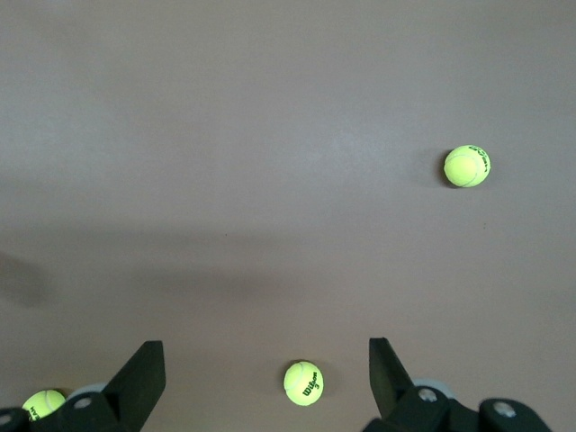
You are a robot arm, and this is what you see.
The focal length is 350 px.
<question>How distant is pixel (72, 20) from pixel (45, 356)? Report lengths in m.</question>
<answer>about 0.601 metres</answer>
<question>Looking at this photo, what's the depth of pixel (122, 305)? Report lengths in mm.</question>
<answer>about 629 millimetres</answer>
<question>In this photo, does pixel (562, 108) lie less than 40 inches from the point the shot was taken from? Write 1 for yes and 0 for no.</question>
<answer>1</answer>
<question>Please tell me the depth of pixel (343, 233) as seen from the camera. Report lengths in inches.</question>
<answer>about 23.9 inches</answer>
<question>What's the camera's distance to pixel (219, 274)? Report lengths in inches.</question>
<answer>about 24.4 inches</answer>
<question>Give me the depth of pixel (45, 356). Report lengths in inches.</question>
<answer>about 25.3 inches</answer>
